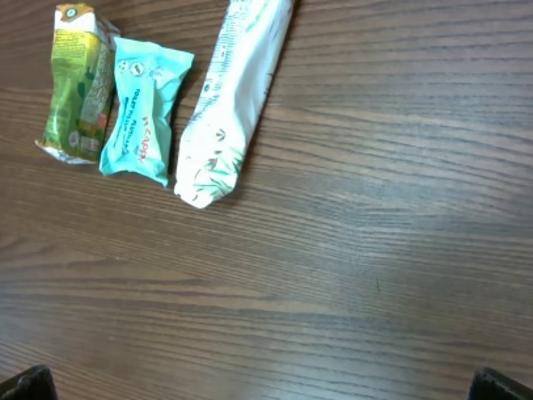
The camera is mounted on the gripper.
To help a person at the camera spot the yellow-green packet located at (87,33), should I tell them it's left or right of the white squeeze tube?
Left
Sorting the image centre and the yellow-green packet located at (87,33) by x ascending, which comes first, the object or the centre?
The object
